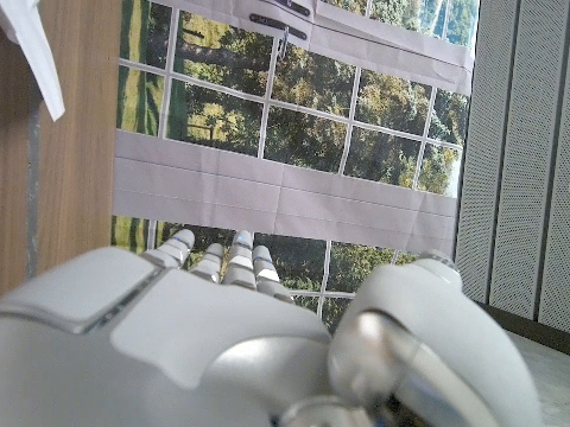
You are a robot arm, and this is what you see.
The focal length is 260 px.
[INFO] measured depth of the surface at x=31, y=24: 22.0 centimeters
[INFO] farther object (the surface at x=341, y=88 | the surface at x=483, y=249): the surface at x=483, y=249
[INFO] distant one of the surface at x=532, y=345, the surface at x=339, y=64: the surface at x=532, y=345
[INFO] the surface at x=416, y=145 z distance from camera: 66.3 centimeters
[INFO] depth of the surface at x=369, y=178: 65.3 centimeters
